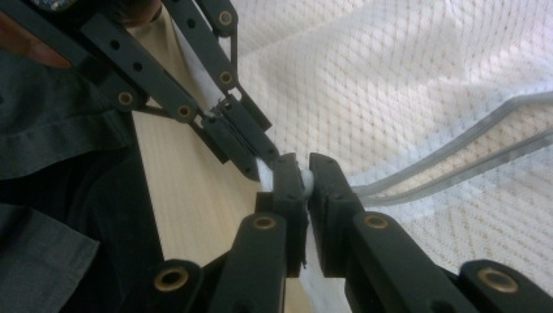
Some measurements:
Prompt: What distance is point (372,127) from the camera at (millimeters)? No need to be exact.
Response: 164

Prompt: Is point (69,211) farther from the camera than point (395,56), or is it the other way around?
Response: point (69,211)

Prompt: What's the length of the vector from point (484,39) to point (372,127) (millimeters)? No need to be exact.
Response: 88

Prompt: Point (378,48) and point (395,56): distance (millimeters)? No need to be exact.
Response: 11

